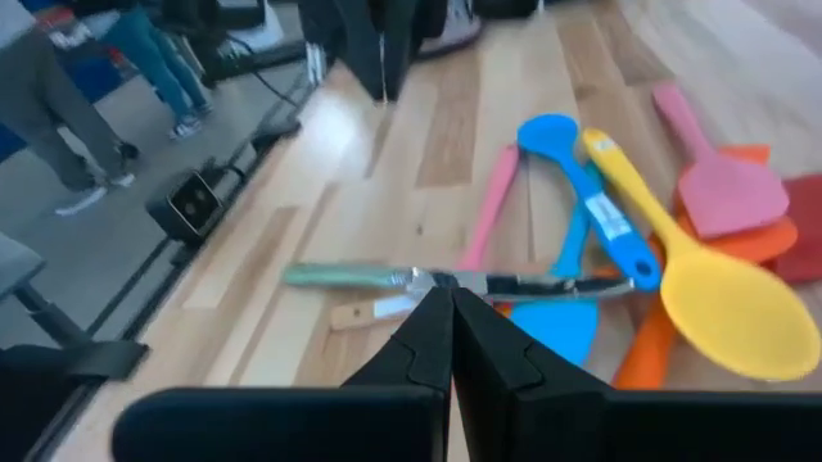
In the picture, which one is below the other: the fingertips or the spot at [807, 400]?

the spot at [807, 400]

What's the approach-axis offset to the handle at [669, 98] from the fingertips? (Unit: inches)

9.4 in

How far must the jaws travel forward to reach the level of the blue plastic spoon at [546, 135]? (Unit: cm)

22.5 cm

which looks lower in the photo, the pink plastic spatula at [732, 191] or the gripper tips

the gripper tips

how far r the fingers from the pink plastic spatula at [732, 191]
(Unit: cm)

18.2 cm

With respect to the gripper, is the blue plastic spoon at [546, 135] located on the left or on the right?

right

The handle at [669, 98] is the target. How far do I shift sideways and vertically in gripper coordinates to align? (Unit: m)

right 0.186 m, up 0.043 m

